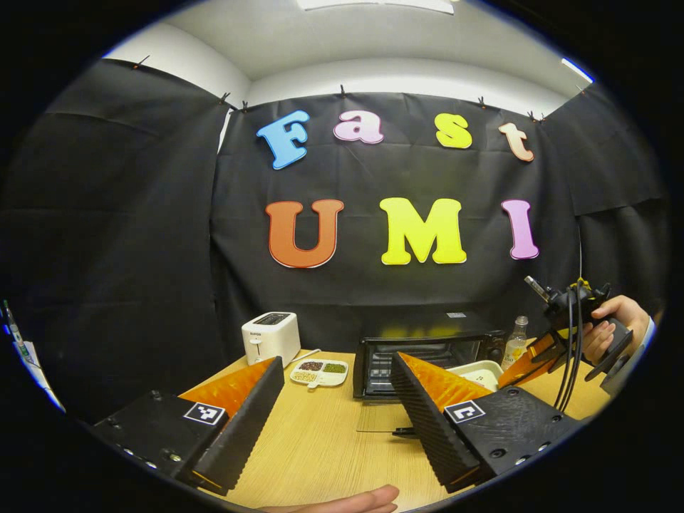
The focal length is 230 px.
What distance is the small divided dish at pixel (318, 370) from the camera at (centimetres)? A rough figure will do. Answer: 58 centimetres
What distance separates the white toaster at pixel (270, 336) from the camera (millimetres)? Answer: 550 millimetres
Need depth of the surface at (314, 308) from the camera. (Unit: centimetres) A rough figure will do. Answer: 85 centimetres
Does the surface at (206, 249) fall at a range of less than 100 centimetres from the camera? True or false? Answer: True
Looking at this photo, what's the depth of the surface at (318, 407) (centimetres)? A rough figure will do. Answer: 41 centimetres
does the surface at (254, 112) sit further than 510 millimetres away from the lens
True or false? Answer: True
